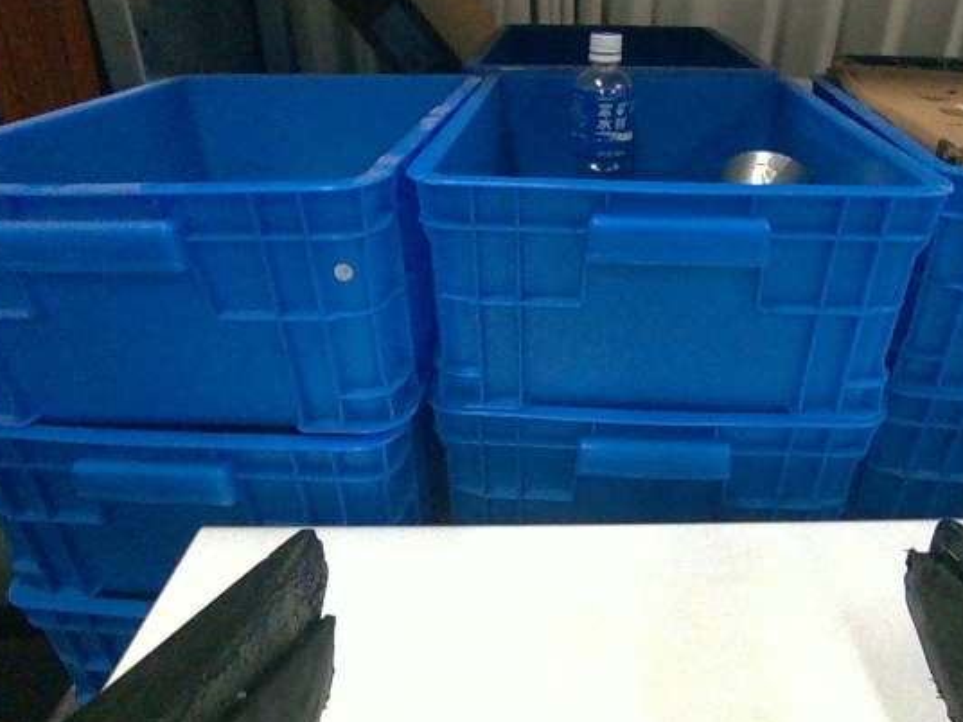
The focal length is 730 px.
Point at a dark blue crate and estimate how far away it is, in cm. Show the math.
Position in the image: (678, 290)
Opposite edges: (430, 236), (924, 246)
Size in pixels = √((924 - 430)² + (246 - 236)²) = 494 px
Real size ≈ 29.6 cm
Distance = focal length · real size / size in pixels = 730 · 29.6 / 494 = 43.7 cm
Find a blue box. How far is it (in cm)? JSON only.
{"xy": [202, 248], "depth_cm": 40.4}
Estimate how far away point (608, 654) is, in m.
0.389
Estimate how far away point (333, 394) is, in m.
0.452
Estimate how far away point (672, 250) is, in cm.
41.6
